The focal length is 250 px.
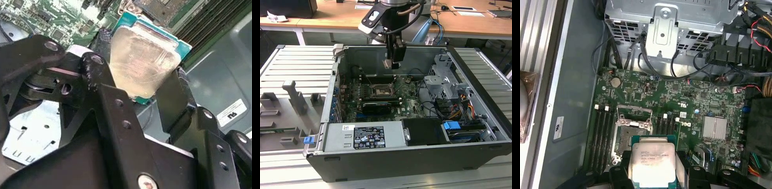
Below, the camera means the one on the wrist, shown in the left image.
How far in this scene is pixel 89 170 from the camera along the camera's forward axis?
6.8 cm

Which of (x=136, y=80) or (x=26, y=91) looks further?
(x=136, y=80)

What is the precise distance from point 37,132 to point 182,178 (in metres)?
0.258

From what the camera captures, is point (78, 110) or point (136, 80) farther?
point (136, 80)

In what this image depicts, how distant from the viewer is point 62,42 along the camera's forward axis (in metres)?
0.319

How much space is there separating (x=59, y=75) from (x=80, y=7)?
0.212m

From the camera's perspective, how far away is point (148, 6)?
285 mm

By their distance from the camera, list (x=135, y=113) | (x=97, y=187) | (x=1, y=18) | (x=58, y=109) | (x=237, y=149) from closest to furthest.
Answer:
(x=97, y=187) < (x=135, y=113) < (x=237, y=149) < (x=58, y=109) < (x=1, y=18)

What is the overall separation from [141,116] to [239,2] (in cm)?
20.0

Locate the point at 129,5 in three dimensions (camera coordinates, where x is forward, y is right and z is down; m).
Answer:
(0.282, 0.004, -0.102)

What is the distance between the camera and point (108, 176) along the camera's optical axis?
6.8 centimetres

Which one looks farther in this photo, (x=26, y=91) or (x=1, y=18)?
(x=1, y=18)

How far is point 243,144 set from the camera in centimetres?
10.9

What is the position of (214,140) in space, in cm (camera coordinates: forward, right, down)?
(9.8, 3.4, 1.8)

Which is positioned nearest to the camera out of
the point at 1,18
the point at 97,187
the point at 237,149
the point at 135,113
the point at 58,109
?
the point at 97,187

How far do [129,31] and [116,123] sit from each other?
70 mm

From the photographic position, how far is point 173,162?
0.281 ft

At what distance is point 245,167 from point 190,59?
243mm

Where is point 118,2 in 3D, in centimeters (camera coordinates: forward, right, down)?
(28.6, -0.9, -10.7)

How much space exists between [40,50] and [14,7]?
234 mm

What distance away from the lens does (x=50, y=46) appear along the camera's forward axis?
0.332 feet

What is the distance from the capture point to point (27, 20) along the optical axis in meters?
0.300

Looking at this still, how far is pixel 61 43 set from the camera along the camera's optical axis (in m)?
0.320
